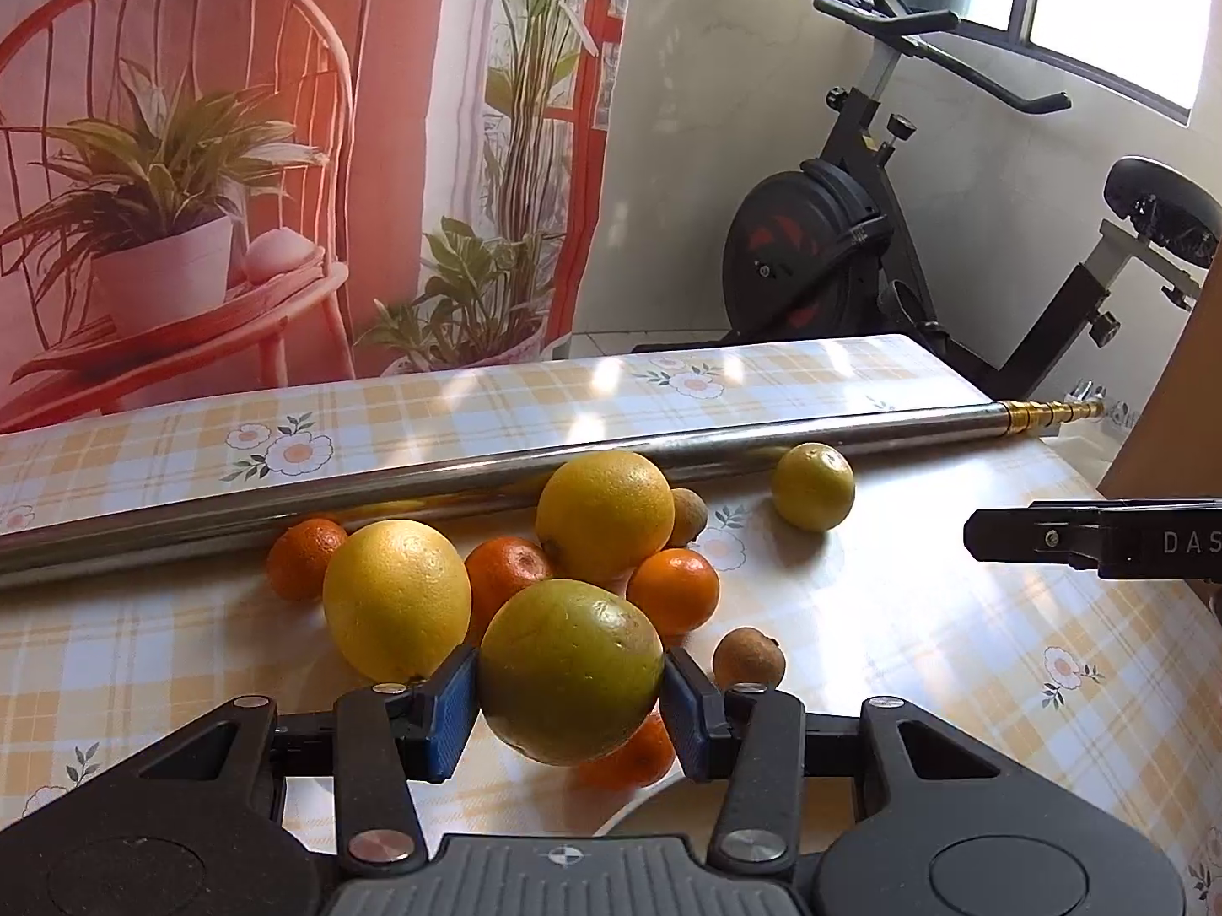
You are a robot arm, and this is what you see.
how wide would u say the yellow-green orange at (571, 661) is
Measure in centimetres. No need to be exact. About 4 cm across.
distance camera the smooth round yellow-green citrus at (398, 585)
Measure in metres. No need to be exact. 0.20 m from the camera.
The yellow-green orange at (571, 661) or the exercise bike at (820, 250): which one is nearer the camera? The nearer one is the yellow-green orange.
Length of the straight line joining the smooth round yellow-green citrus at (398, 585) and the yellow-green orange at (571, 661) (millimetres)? Around 97 mm, point to point.
